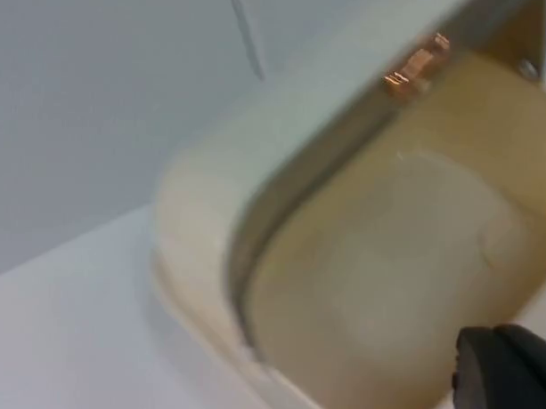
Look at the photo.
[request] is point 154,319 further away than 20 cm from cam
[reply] yes
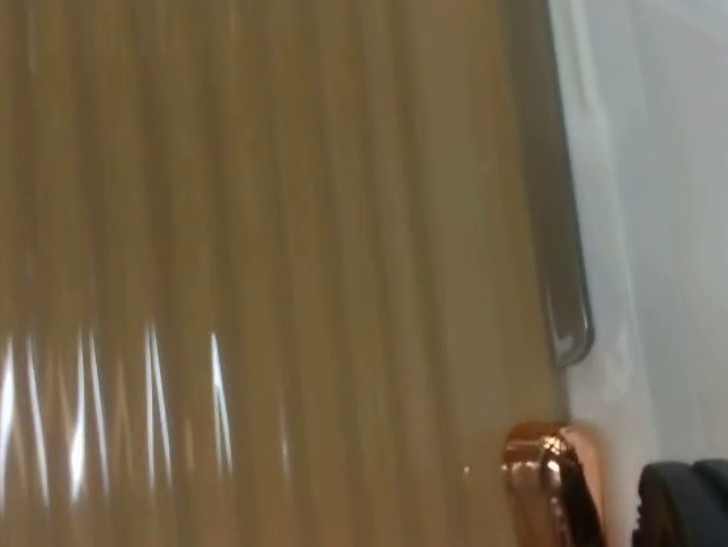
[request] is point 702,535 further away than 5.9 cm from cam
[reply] yes
